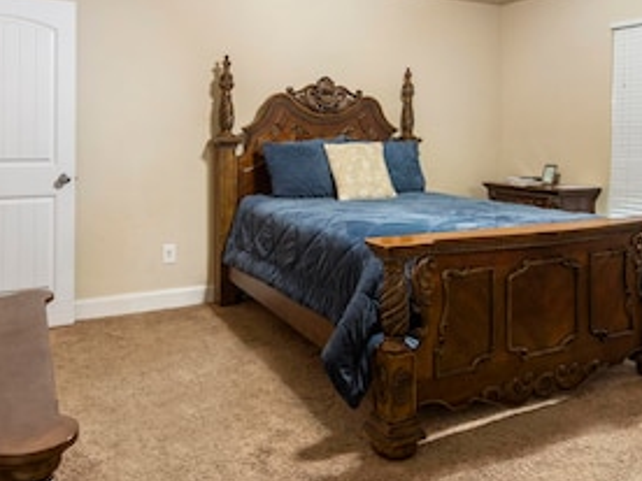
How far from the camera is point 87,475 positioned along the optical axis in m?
2.22

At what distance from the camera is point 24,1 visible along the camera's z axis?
130 inches

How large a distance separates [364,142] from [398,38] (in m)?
1.00

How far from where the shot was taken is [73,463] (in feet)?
7.54

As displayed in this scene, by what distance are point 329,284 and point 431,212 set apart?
2.84ft

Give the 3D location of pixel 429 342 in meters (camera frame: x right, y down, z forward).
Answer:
(0.40, 0.35, 2.33)

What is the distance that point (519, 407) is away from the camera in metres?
2.67

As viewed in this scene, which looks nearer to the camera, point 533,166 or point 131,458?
point 131,458

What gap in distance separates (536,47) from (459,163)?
43.9 inches

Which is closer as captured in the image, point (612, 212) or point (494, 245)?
point (494, 245)

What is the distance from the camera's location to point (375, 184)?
409 centimetres

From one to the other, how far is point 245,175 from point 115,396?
1.75 meters

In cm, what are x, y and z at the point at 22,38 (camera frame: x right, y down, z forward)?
(-167, -114, 335)

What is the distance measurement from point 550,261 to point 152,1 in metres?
2.88

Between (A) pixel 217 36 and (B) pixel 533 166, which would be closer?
(A) pixel 217 36

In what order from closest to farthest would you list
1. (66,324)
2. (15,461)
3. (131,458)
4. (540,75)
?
(15,461)
(131,458)
(66,324)
(540,75)

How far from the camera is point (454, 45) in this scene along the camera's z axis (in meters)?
4.90

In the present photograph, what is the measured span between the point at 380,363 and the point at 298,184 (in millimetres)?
1903

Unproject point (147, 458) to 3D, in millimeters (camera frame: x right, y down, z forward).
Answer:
(-606, 744, 2316)

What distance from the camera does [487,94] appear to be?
5.10 m

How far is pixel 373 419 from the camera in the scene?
2.34m

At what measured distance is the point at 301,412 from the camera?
2.65 metres

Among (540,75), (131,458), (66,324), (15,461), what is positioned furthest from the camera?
(540,75)
